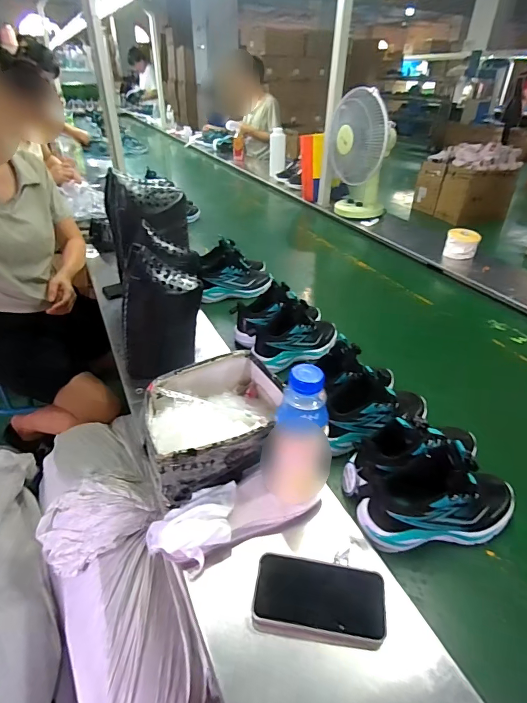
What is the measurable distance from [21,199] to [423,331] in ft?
3.617

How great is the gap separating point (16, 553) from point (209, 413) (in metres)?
0.786

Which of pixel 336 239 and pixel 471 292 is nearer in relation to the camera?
pixel 471 292

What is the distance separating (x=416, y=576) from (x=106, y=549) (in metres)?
0.571

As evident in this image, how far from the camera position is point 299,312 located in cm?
84.9

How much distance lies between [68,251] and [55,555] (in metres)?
0.782

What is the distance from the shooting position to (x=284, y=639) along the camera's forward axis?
0.447 m

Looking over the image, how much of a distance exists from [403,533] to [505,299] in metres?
0.850

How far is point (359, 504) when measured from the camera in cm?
57.8

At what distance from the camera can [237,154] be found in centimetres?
250.9

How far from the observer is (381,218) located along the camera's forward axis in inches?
64.00

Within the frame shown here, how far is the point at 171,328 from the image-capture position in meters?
0.801

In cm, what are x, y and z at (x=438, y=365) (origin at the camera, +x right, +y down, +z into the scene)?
(44.0, 3.4, 100.6)

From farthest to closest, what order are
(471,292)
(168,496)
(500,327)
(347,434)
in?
(471,292)
(500,327)
(347,434)
(168,496)

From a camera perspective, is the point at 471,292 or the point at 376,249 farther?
the point at 376,249

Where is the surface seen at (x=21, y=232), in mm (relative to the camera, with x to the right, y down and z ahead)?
(-641, -316, 1060)

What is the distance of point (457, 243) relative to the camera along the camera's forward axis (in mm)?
1301

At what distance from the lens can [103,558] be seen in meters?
0.771

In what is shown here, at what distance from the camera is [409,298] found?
1.107m

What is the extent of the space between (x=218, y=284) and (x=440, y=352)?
0.605m

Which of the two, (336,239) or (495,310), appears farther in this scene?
(336,239)

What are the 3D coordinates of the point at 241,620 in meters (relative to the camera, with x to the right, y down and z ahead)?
(-0.025, 0.305, 0.452)

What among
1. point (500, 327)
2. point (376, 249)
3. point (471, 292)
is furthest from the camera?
point (376, 249)
